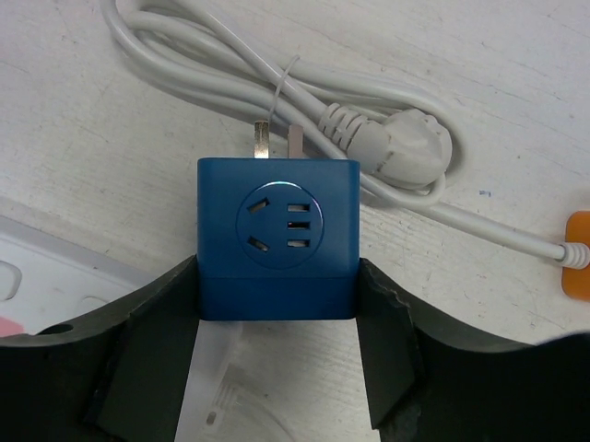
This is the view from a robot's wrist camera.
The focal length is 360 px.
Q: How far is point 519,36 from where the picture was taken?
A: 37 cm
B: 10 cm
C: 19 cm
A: C: 19 cm
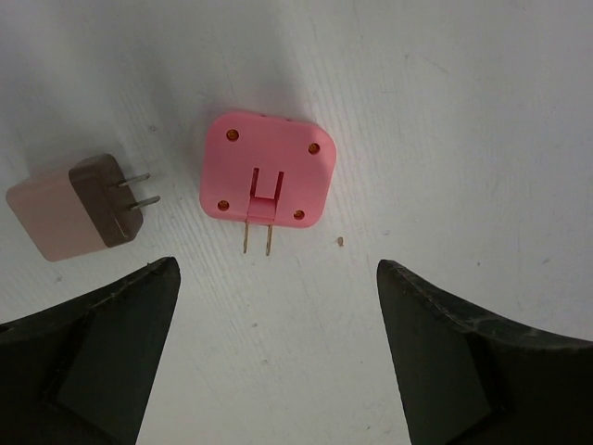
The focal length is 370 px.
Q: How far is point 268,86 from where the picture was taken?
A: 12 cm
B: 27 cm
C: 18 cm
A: C: 18 cm
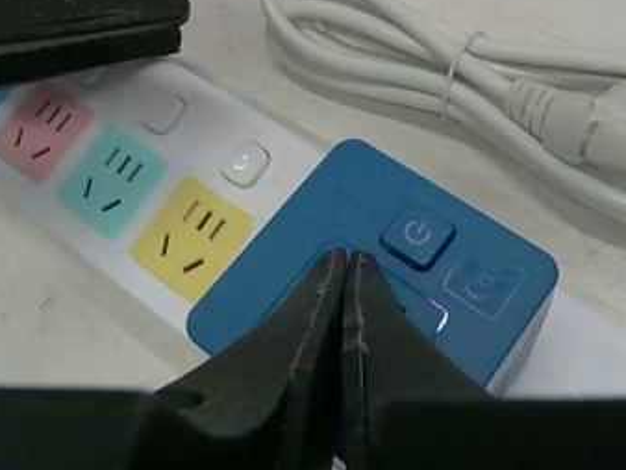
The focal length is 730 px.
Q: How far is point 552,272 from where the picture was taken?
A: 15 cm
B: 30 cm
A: A: 15 cm
